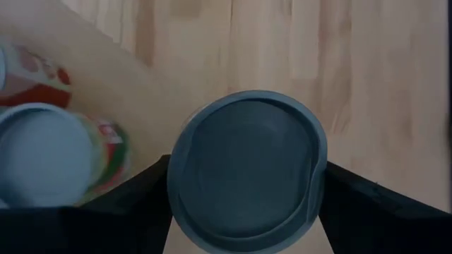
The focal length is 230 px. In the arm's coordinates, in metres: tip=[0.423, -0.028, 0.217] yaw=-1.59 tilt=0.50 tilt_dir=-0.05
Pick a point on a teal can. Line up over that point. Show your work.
Teal can: pixel (246, 169)
Going straight down, the gripper lands at: (248, 168)
Error right in the image ≈ -0.002 m
Error up in the image ≈ 0.000 m
Image right, in the arm's axes = (cos(yaw), sin(yaw)) = (cos(-1.59), sin(-1.59)) = (-0.019, -1.000)
Image up, in the arm's axes = (-sin(yaw), cos(yaw)) = (1.000, -0.019)
Move = error right × image right + error up × image up = -0.002 × (-0.019, -1.000) + 0.000 × (1.000, -0.019) = (0.000, 0.002) m
Goal = tip + move = (0.423, -0.028) + (0.000, 0.002) = (0.423, -0.026) m
Length of the move = √(0.000² + 0.002²) = 0.002 m
Lined up before the move (within 0.02 m)? 0.002 < 0.02, so yes
